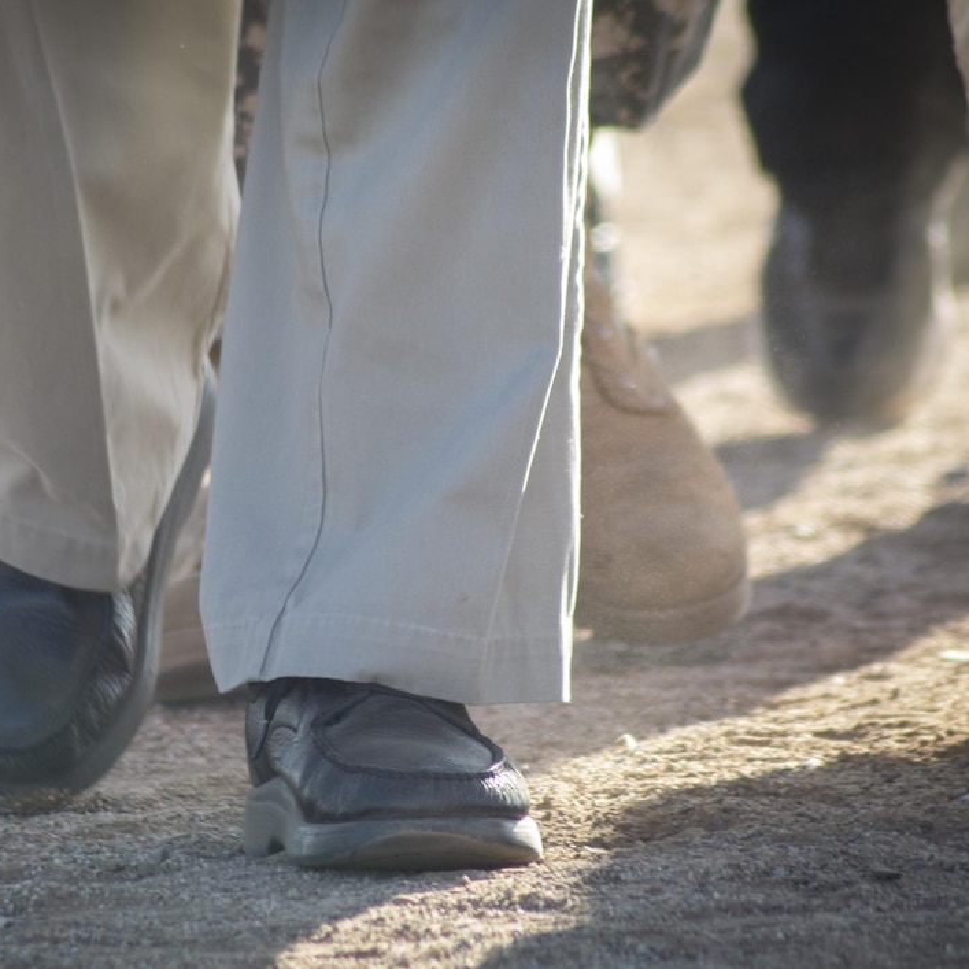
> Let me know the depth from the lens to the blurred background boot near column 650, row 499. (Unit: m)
roughly 1.061 metres
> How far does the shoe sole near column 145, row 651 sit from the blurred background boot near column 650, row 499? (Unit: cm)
roughly 26.6 centimetres
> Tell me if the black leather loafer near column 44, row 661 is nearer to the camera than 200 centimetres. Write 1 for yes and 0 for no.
1
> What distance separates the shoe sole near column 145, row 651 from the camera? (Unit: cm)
roughly 95.8 centimetres
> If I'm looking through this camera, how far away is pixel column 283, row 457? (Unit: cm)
roughly 84.7 centimetres
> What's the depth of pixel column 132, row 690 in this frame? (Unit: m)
roughly 0.942 metres
